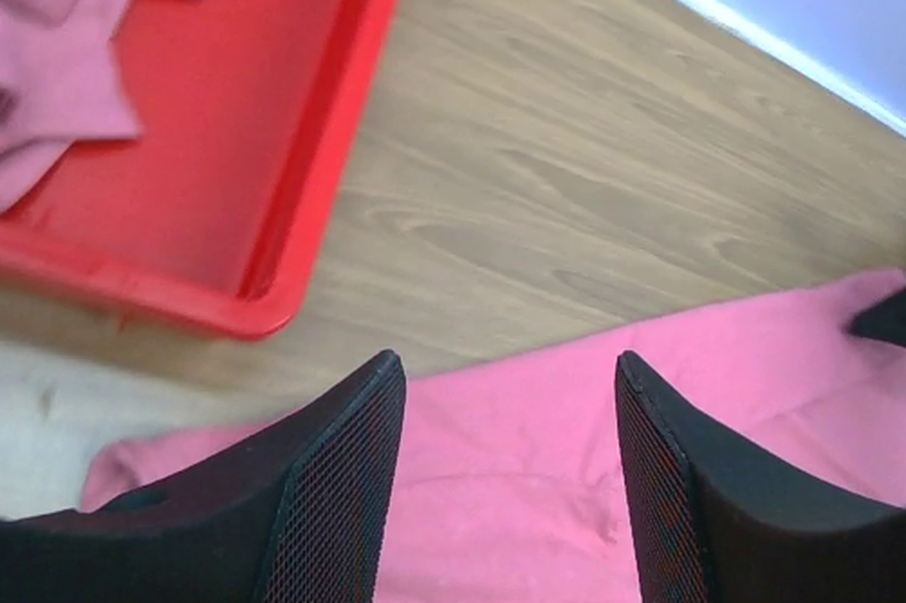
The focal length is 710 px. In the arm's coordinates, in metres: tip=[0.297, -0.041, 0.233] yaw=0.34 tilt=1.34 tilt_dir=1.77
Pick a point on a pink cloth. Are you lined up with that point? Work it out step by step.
Pink cloth: at (508, 585)
Where the gripper would land if lowered vertically: (276, 490)
Gap right in the image ~ 0.121 m
Gap up in the image ~ -0.039 m
Image right, in the arm's axes = (cos(yaw), sin(yaw)) = (cos(0.34), sin(0.34)) = (0.943, 0.333)
Image up, in the arm's axes = (-sin(yaw), cos(yaw)) = (-0.333, 0.943)
Move = gap right * image right + gap up * image up = 0.121 * (0.943, 0.333) + (-0.039) * (-0.333, 0.943) = (0.127, 0.004) m
New position = tip + move = (0.297, -0.041) + (0.127, 0.004) = (0.424, -0.037) m
Length of the move = sqrt(0.127**2 + 0.004**2) = 0.127 m
Lined up (within 0.02 m)? 0.127 >= 0.02, so no
